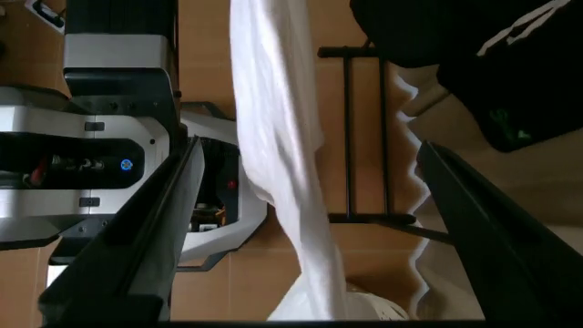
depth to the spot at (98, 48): 39.8 cm.
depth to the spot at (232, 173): 102.1 cm.
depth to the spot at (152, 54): 40.1 cm.
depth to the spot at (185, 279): 125.0 cm.
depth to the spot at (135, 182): 39.9 cm.
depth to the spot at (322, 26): 131.6 cm.
